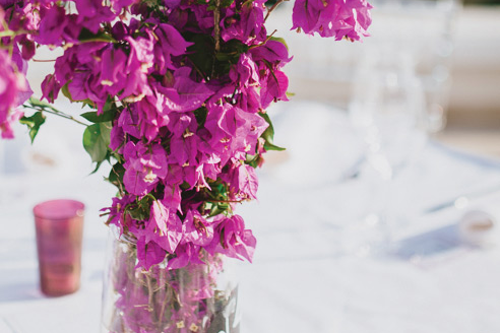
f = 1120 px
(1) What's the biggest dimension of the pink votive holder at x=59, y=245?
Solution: 96 mm
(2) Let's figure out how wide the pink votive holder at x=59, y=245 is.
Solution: 44 mm
